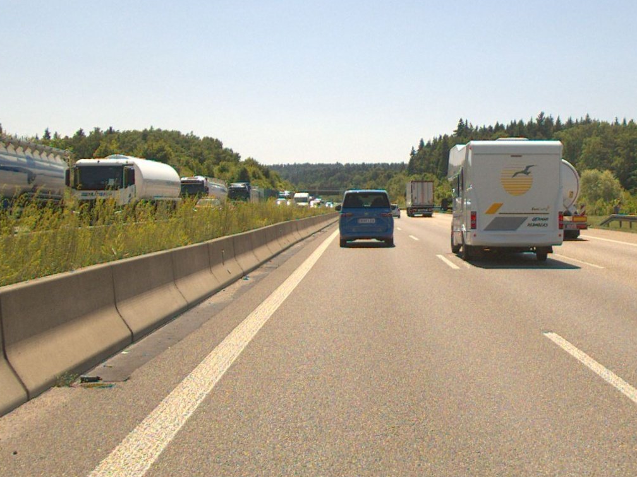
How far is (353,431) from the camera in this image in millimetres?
6830

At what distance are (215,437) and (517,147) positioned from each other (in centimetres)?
1802

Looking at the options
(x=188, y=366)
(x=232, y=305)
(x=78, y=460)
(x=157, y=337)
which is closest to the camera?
(x=78, y=460)

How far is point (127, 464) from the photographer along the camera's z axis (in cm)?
605

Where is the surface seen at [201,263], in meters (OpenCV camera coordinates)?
(-1.94, 0.39, 17.13)

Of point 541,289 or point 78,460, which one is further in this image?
point 541,289

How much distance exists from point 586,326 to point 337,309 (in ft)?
11.9

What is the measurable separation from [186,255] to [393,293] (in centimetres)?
349

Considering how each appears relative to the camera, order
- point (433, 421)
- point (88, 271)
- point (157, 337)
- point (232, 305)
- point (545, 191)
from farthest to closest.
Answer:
point (545, 191), point (232, 305), point (157, 337), point (88, 271), point (433, 421)

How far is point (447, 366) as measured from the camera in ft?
30.6

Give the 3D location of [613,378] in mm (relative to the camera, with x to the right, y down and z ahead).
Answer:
(2552, 1157, 8715)

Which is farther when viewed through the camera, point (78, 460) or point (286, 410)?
point (286, 410)

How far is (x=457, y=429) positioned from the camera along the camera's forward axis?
266 inches

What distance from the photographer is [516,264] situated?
78.9 feet

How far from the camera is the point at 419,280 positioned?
64.2 ft

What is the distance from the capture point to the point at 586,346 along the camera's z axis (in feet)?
34.8

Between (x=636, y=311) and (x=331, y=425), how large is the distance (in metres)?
8.17

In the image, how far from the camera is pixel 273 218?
114 feet

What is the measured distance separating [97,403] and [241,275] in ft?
43.5

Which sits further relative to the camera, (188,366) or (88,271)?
(88,271)

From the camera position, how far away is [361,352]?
1030 cm

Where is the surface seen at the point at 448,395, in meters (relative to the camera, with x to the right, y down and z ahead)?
(1.03, 1.18, 8.03)

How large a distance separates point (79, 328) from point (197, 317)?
4.15 meters
